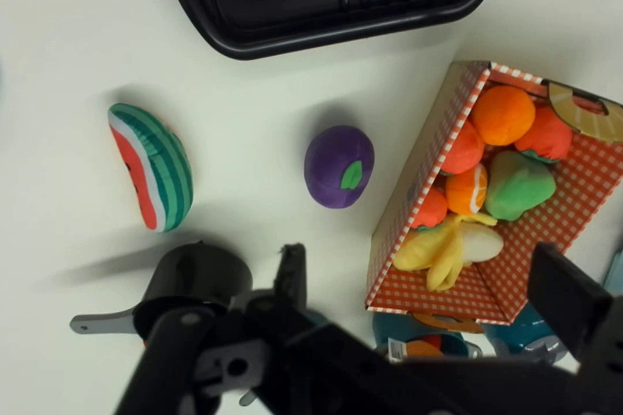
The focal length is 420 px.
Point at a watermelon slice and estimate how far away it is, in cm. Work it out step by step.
Location: (157, 167)
Edge pixels: (135, 106), (178, 225)
Apparent size = √((178 - 135)² + (225 - 106)²) = 127 px
Real size ≈ 11.7 cm
Depth = focal length × real size / apparent size = 420 × 11.7 / 127 = 38.7 cm
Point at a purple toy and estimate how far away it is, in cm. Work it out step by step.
Location: (335, 167)
Edge pixels: (336, 209), (341, 125)
Apparent size = √((341 - 336)² + (209 - 125)²) = 84 px
Real size ≈ 8.0 cm
Depth = focal length × real size / apparent size = 420 × 8.0 / 84 = 40.0 cm
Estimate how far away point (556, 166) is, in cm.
44.2
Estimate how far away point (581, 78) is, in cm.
43.3
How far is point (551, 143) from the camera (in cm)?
40.8
